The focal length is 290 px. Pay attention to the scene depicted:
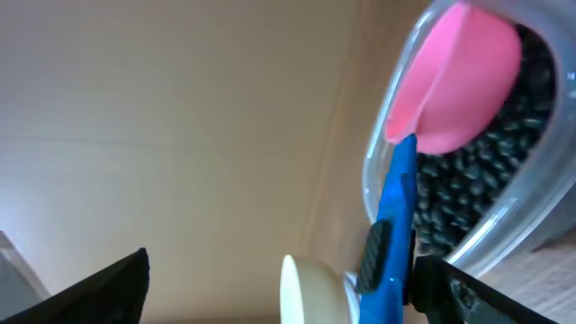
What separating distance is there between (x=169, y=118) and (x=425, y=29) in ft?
1.548

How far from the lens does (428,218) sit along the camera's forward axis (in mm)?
177

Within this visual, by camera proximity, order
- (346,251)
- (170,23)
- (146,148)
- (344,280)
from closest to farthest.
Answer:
1. (344,280)
2. (170,23)
3. (346,251)
4. (146,148)

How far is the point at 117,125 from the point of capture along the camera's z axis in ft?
1.742

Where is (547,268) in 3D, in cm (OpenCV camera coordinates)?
(15.1, 6.2, 16.7)

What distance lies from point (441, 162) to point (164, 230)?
2.280ft

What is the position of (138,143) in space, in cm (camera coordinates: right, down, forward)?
(-28.4, -3.4, 56.0)

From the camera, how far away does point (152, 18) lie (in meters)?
0.425

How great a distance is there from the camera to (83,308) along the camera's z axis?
0.064 meters

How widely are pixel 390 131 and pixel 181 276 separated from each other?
85.1cm

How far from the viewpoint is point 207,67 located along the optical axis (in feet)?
1.587

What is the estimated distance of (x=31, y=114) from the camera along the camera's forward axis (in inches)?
19.46

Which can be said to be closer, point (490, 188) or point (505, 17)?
point (505, 17)

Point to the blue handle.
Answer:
(397, 202)

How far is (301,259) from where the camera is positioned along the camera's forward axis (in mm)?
400

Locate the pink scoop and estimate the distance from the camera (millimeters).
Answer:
(459, 76), 127 millimeters

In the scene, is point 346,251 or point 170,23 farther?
point 346,251

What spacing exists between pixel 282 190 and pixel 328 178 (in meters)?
0.141

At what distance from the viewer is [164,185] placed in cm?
63.4
